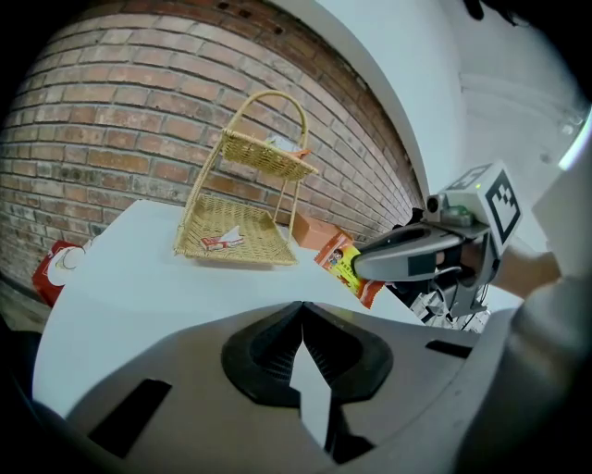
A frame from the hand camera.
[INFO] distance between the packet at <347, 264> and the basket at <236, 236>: 24 centimeters.
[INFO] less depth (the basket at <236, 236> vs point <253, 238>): The basket at <236, 236>.
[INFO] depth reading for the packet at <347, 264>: 14 centimeters.
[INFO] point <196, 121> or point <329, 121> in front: Point <196, 121>.
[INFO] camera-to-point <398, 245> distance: 12 centimeters.
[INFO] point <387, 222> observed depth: 106 centimeters.
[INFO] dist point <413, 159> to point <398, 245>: 99 centimeters.
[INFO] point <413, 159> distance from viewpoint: 68 centimeters.
